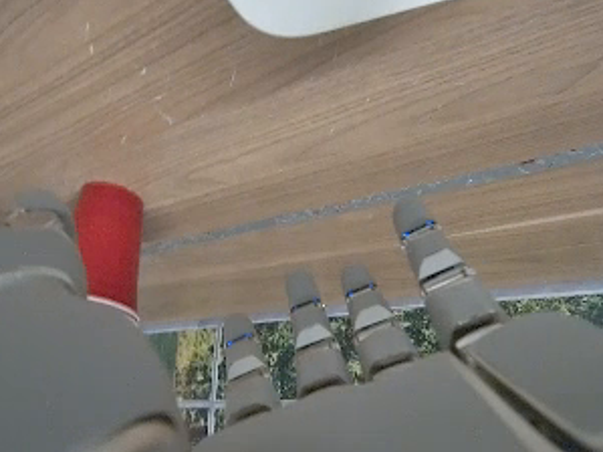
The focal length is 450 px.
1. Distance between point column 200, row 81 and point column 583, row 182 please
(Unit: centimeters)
Somewhere around 33.6 centimeters.
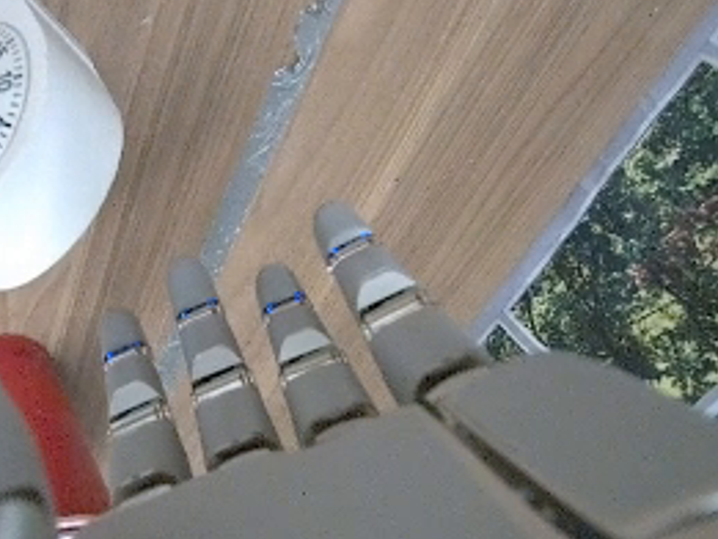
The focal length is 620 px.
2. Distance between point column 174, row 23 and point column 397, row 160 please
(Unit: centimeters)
Somewhere around 16.3 centimeters.
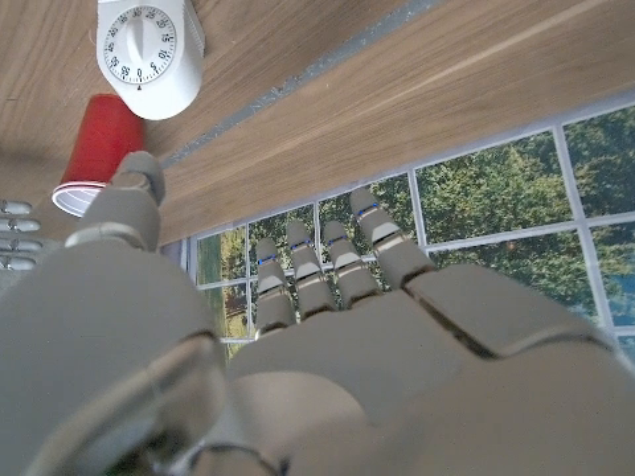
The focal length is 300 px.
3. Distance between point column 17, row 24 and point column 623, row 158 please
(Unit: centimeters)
Somewhere around 70.4 centimeters.
